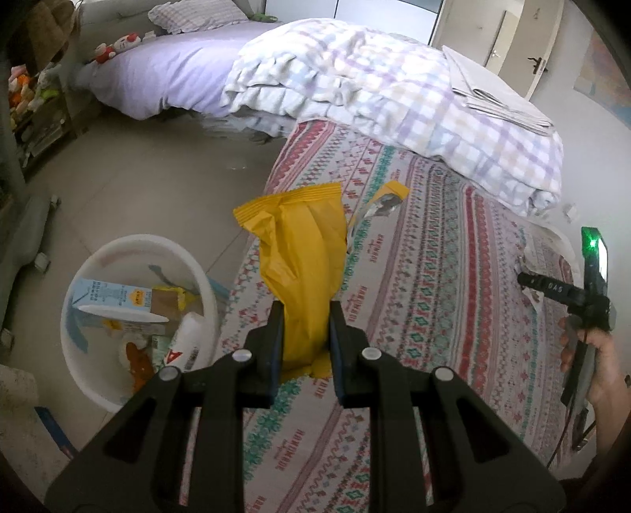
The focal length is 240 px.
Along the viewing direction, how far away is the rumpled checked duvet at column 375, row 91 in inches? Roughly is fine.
13
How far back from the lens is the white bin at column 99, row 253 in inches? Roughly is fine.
8
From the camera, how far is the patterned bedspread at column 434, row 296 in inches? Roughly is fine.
9
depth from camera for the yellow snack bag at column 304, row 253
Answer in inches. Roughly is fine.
4
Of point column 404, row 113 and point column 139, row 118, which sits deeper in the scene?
point column 139, row 118
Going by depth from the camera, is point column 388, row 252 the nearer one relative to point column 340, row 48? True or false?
true
